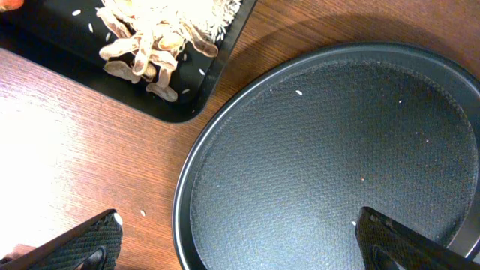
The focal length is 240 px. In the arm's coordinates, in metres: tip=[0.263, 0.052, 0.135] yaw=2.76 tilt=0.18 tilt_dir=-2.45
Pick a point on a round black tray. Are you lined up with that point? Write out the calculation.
Round black tray: at (187, 195)
Where the gripper would land: (226, 127)
Offset right in the image ≈ -0.039 m
Offset up in the image ≈ -0.065 m
Image right, in the arm's axes = (cos(yaw), sin(yaw)) = (cos(2.76), sin(2.76)) = (-0.928, 0.372)
Image up, in the arm's axes = (-sin(yaw), cos(yaw)) = (-0.372, -0.928)
Move = offset right · image right + offset up · image up = -0.039 · (-0.928, 0.372) + (-0.065) · (-0.372, -0.928) = (0.060, 0.046) m
Goal = tip + move = (0.263, 0.052) + (0.060, 0.046) = (0.323, 0.098) m
Distance to move = √(0.060² + 0.046²) = 0.076 m
Lined up (within 0.02 m)? 0.076 ≥ 0.02, so no
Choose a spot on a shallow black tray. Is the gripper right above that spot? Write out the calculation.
Shallow black tray: at (187, 109)
Where the gripper would land: (226, 127)
Offset right in the image ≈ -0.034 m
Offset up in the image ≈ 0.020 m
Image right, in the arm's axes = (cos(yaw), sin(yaw)) = (cos(2.76), sin(2.76)) = (-0.928, 0.372)
Image up, in the arm's axes = (-sin(yaw), cos(yaw)) = (-0.372, -0.928)
Move = offset right · image right + offset up · image up = -0.034 · (-0.928, 0.372) + 0.020 · (-0.372, -0.928) = (0.024, -0.031) m
Goal = tip + move = (0.263, 0.052) + (0.024, -0.031) = (0.287, 0.021) m
Distance to move = √(0.024² + (-0.031)²) = 0.039 m
Lined up (within 0.02 m)? 0.039 ≥ 0.02, so no
